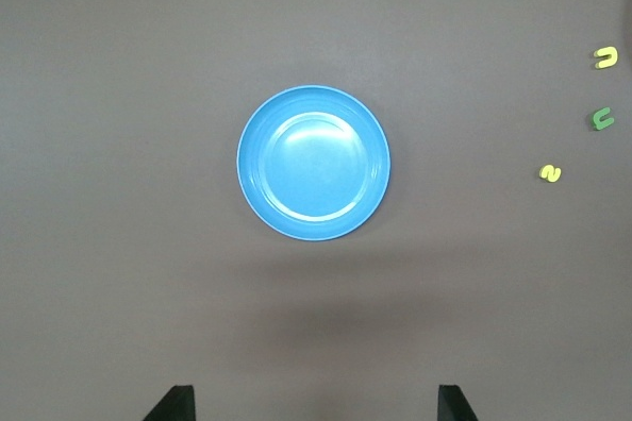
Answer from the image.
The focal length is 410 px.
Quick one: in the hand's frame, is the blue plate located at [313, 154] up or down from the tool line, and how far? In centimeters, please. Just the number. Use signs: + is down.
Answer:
-13.9
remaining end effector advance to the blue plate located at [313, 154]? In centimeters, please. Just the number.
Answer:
39.3
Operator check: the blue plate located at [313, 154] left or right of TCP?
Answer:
left
